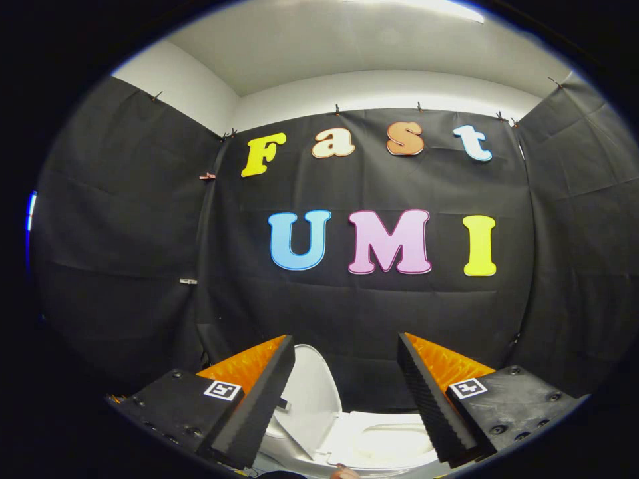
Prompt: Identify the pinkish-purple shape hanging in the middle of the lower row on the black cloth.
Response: It is a cutout of the letter M.

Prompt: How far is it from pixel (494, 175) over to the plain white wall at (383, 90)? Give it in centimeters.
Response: 113.1

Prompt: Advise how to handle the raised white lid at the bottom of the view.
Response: Hold its edge and lower it gently.

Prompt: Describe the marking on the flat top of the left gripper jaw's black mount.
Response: It has a square black-and-white fiducial-style marker on it.

